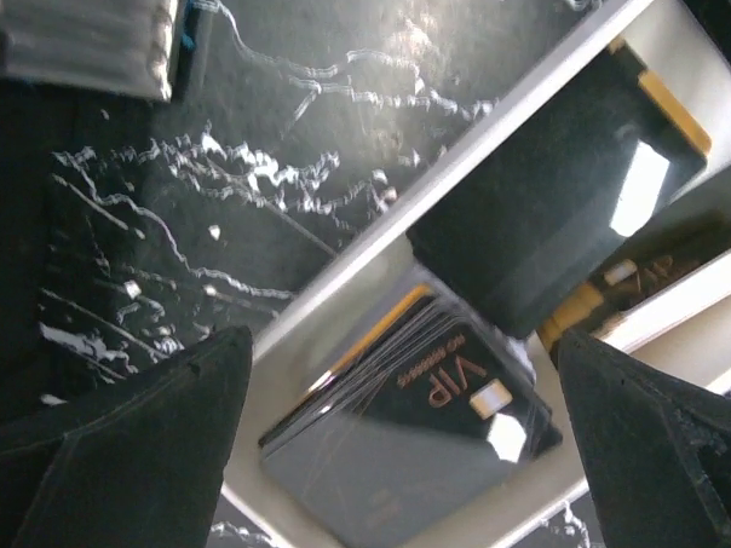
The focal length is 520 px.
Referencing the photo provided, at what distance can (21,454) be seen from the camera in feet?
0.217

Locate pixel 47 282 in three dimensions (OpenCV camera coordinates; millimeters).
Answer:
(-143, 4, 248)

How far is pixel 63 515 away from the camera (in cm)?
7.3

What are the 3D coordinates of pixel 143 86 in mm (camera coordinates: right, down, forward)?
(-81, -69, 200)

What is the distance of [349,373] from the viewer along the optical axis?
0.170 meters

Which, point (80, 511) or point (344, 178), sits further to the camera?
point (344, 178)

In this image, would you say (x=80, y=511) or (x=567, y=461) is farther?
(x=567, y=461)

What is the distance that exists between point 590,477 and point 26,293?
232 mm

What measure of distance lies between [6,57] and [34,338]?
0.144 metres

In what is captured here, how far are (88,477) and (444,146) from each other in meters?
0.170

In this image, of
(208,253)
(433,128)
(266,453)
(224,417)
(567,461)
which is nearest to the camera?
(224,417)

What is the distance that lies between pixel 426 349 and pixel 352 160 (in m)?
0.093

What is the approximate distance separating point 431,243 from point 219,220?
9.9 cm

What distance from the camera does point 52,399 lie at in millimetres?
266

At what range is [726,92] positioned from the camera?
0.186m

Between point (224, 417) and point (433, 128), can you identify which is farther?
point (433, 128)

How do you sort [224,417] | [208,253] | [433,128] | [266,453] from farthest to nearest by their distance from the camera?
[208,253], [433,128], [266,453], [224,417]

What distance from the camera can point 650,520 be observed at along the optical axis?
0.089 metres

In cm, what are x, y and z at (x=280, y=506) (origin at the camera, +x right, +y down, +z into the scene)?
(-2.8, 7.8, 17.8)

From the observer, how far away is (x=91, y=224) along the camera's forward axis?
238mm

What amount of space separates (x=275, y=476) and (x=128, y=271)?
0.120m

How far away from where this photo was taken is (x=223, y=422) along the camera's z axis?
131 millimetres

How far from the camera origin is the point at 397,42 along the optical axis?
20.1 centimetres
